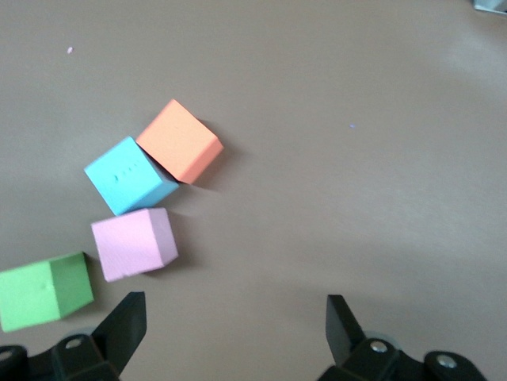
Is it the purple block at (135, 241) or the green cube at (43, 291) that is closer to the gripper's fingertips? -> purple block
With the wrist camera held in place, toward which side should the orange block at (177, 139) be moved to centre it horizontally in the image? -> right
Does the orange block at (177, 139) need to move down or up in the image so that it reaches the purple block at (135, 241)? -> down
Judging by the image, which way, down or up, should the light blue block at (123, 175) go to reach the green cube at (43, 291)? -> down
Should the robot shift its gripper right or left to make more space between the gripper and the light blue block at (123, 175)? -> right
